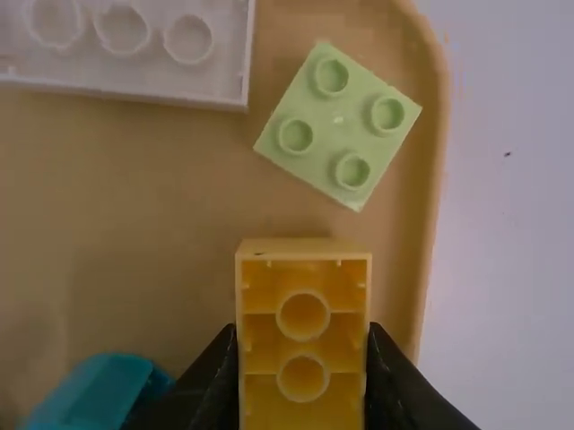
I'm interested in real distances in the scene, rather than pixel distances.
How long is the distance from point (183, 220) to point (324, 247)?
0.142 ft

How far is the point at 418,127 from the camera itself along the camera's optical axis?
0.347 feet

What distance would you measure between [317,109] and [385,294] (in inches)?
2.43

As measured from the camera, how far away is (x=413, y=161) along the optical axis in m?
0.107

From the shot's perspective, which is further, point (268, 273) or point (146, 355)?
point (146, 355)

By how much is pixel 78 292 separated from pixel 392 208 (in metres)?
0.099

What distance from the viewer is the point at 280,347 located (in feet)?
0.280

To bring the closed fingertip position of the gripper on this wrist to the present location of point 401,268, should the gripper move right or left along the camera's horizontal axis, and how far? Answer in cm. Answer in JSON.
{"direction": "right", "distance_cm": 3.3}

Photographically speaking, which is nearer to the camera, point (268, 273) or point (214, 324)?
point (268, 273)

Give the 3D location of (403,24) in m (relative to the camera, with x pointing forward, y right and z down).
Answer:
(0.099, 0.031, -0.055)

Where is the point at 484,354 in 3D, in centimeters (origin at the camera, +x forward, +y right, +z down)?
(12.1, 6.6, 4.8)

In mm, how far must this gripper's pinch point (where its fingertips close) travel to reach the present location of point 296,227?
34

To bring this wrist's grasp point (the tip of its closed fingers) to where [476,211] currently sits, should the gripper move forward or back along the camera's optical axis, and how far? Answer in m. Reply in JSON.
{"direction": "forward", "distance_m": 0.021}

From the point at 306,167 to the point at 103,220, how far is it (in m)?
0.062

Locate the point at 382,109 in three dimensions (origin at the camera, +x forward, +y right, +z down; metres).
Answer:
(0.088, 0.022, -0.027)

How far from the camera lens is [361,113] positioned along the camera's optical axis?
0.088 metres

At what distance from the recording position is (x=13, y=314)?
4.07 inches

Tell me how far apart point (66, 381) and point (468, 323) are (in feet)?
0.401

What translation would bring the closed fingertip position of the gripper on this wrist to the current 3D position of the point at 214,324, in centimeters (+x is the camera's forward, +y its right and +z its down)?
(1.4, -2.5, -0.1)

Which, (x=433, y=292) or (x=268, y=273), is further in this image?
(x=433, y=292)

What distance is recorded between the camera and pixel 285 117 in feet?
0.284

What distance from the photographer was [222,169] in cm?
10.4

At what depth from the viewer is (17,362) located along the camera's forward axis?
10.5cm

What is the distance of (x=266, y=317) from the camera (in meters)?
0.086

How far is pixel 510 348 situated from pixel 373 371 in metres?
0.076
